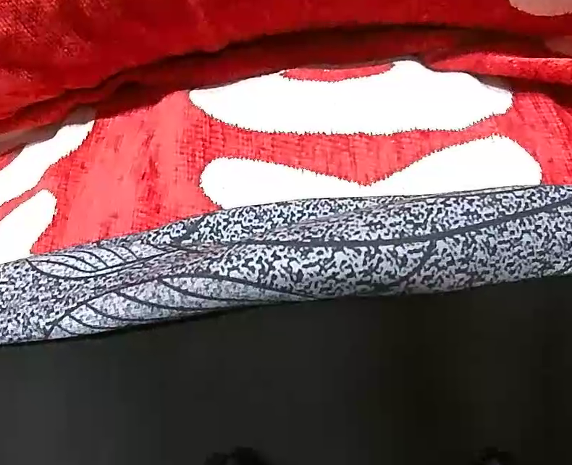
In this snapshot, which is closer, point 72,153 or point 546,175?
point 546,175

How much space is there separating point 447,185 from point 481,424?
81 millimetres

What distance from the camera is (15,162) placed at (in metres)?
0.20

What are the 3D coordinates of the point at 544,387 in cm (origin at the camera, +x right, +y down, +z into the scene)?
(7.6, 4.3, 11.2)

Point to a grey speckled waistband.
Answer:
[344, 254]

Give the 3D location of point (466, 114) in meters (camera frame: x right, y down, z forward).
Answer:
(0.067, -0.048, 0.161)

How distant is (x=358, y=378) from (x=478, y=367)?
3.6 cm

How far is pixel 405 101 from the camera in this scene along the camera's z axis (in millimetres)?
167

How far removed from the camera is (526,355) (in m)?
0.12

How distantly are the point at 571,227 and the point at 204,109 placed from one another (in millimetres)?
147

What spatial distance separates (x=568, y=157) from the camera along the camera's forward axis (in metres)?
0.15

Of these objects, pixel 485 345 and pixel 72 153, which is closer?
pixel 485 345

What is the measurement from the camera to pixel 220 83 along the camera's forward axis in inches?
7.40

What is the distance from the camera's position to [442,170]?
0.15 meters

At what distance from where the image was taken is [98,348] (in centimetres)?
14.2

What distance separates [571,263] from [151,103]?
179 millimetres

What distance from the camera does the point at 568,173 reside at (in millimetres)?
145

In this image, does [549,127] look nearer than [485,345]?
No
